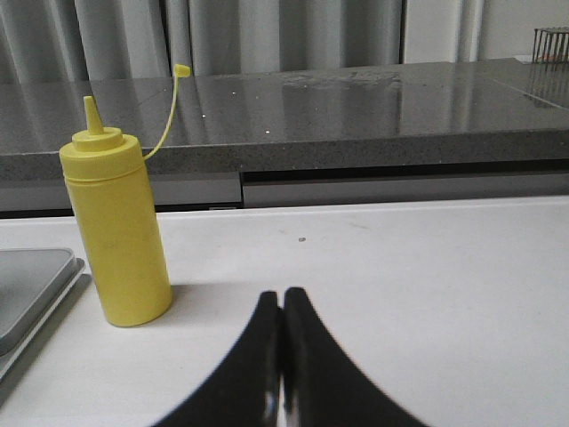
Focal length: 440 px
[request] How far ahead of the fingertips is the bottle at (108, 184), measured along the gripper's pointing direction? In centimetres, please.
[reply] I'd say 22.2 centimeters.
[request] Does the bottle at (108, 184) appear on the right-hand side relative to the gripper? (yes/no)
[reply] No.
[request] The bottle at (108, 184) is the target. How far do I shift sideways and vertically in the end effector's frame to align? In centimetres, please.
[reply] It's 13.8 centimeters to the left and 3.4 centimeters down.
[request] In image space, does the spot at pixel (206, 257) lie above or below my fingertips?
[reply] The spot at pixel (206, 257) appears above the fingertips in the image.
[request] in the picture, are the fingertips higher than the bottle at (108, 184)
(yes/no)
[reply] No.
